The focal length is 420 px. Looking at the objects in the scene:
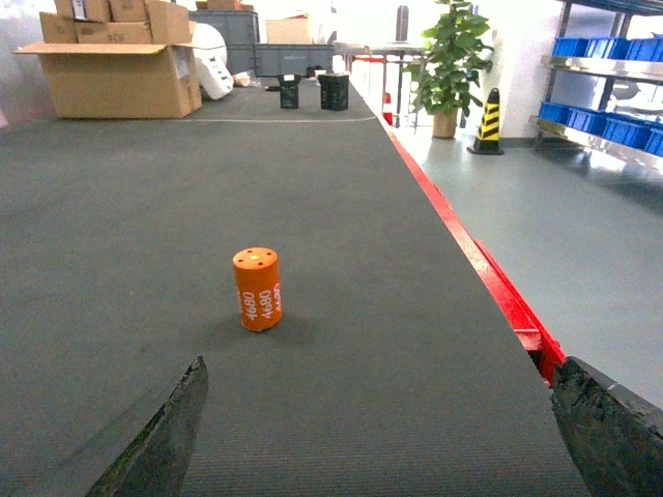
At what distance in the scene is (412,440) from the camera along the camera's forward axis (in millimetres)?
328

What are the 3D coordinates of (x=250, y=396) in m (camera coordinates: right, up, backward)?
(-0.076, -0.120, -0.364)

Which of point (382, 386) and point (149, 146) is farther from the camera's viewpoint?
point (149, 146)

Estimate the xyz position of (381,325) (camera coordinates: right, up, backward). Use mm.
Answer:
(49, -72, -450)

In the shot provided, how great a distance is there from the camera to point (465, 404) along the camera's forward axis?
14.12 inches

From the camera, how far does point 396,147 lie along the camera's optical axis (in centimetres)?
114.0

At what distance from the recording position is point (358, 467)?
12.21 inches

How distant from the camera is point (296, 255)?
0.596 m

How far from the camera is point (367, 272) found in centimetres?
55.0

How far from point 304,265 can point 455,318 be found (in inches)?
8.38

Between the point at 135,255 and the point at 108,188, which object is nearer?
the point at 135,255

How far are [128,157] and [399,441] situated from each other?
1020mm

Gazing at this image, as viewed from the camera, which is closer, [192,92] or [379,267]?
[379,267]

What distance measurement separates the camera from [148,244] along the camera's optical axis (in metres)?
0.624

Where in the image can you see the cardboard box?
(114, 76)

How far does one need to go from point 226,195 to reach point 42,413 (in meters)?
0.540

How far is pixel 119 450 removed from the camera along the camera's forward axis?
0.224 ft

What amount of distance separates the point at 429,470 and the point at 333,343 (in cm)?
15.5
